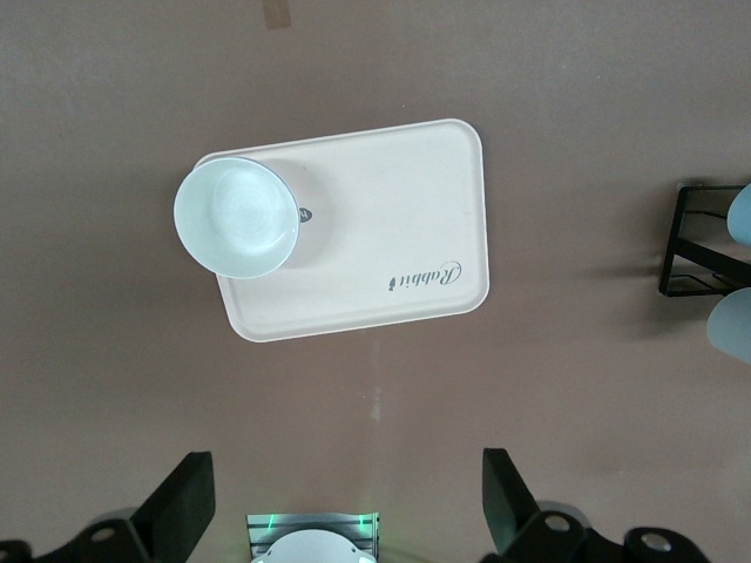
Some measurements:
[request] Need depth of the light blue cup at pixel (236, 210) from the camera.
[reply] 476 mm
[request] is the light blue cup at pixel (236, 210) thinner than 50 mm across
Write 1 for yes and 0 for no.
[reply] 0
